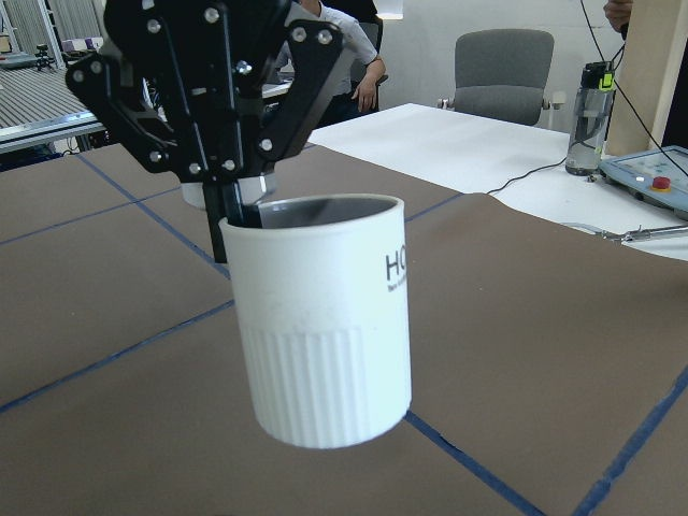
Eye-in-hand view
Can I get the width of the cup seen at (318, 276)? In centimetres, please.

8.1 centimetres

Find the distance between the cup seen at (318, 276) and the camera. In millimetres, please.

214 millimetres

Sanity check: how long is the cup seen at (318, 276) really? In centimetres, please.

12.9 centimetres

